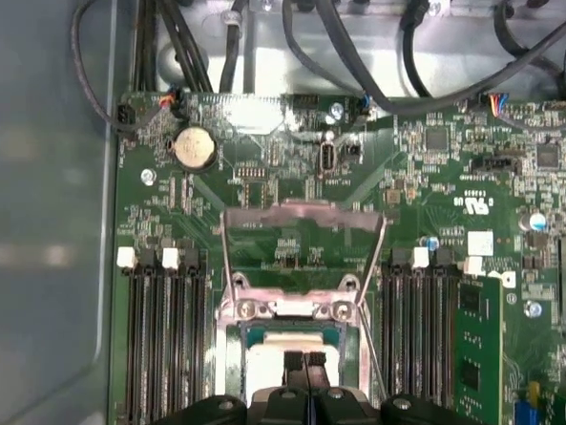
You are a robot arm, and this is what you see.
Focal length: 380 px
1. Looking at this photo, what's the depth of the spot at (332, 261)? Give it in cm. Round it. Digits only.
19
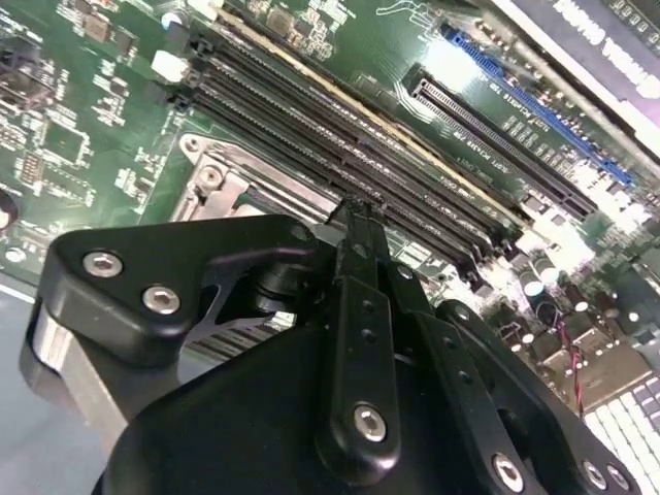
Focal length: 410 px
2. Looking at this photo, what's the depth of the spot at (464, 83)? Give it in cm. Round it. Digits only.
14
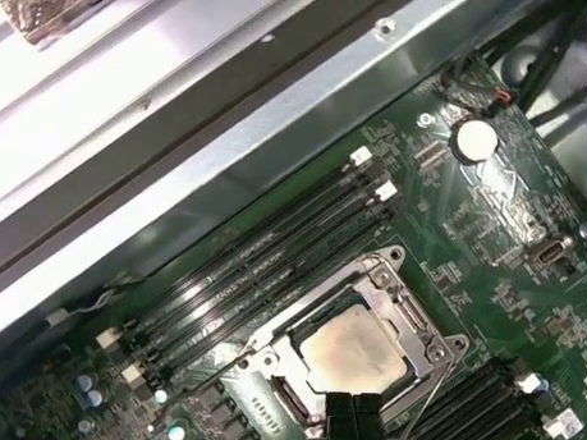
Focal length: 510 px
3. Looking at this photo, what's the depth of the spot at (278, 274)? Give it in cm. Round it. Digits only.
25
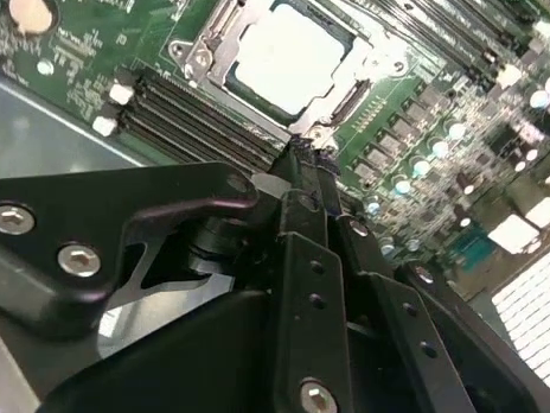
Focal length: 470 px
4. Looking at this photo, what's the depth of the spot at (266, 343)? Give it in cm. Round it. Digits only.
7
